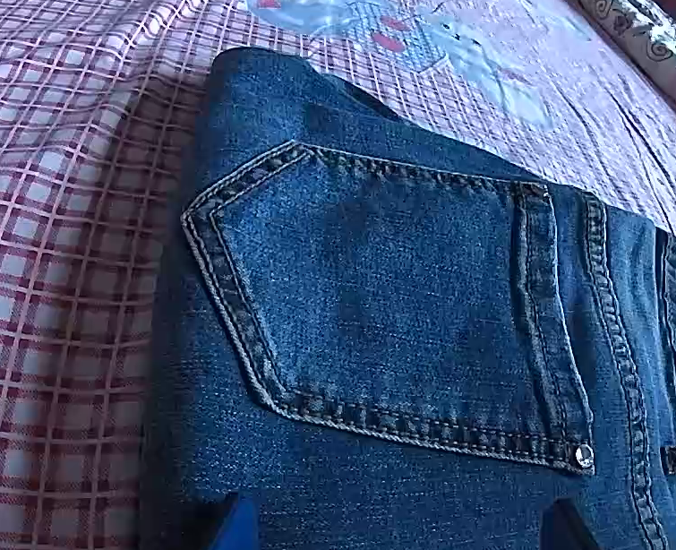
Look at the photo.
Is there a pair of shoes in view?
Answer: No, no shoes are in view.
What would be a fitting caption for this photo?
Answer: Folded denim on a patterned sheet
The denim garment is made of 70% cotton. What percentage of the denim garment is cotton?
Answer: 70%
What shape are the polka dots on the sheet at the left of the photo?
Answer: It has checks, not polka dots.
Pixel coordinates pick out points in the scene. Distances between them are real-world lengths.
I'd like to know the distance between pixel (426,472) and pixel (37,169).
Answer: I get 167 mm.
